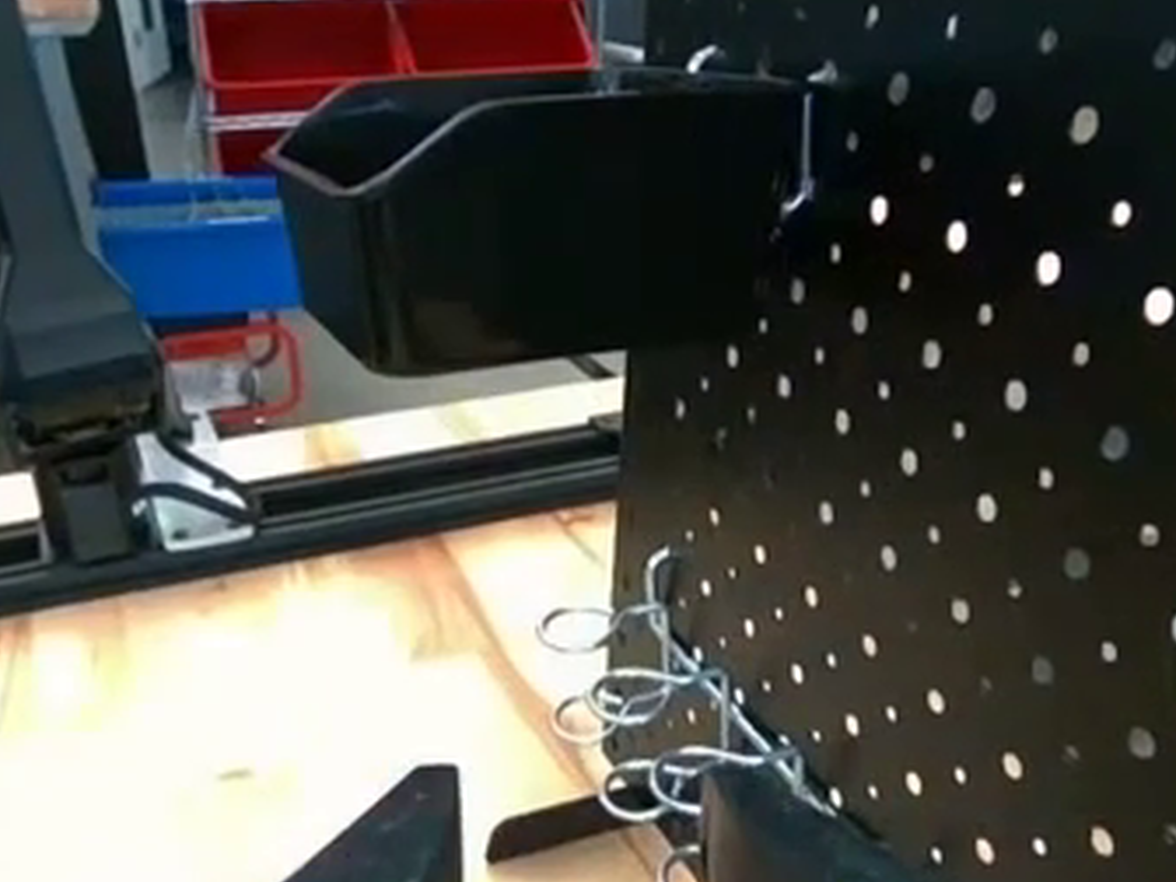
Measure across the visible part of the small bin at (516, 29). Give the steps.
Physical size ≈ 53.4 cm
Opposite edges: (404, 36), (586, 29)
Size in pixels = √((586 − 404)² + (36 − 29)²) = 182 px
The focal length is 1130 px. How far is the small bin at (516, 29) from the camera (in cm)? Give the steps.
Depth = focal length × physical size ÷ size in pixels = 1130 × 53.4 ÷ 182 = 331.5 cm
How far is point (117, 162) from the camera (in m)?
3.428
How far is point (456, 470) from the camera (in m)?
0.708
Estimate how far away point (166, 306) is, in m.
2.461
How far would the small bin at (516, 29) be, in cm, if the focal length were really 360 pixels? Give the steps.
Depth = focal length × physical size ÷ size in pixels = 360 × 53.4 ÷ 182 = 105.6 cm
